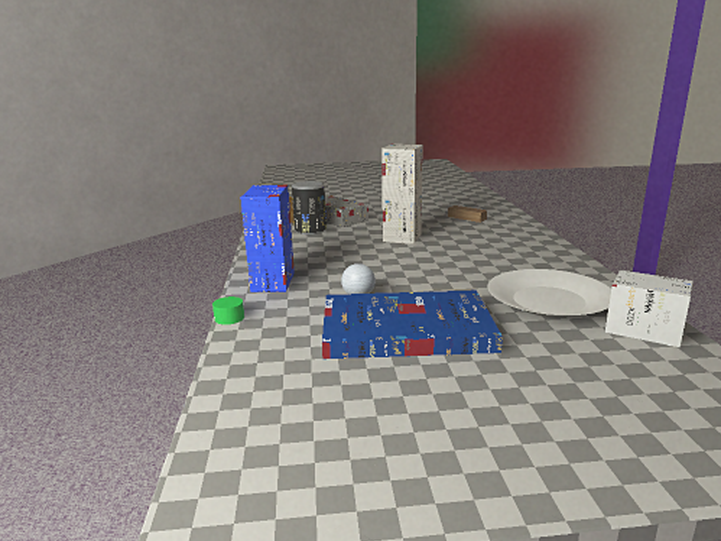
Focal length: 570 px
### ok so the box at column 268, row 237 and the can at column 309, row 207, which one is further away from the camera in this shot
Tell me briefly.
the can

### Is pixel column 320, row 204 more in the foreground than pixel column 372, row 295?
No

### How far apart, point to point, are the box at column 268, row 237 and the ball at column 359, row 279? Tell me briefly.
Looks like 6.7 in.

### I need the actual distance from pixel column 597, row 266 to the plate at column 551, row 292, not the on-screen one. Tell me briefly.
It comes to 7.3 in.

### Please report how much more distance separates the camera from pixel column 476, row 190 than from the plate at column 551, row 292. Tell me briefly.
30.6 in farther.

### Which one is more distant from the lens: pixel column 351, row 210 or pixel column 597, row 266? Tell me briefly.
Pixel column 351, row 210 is farther.

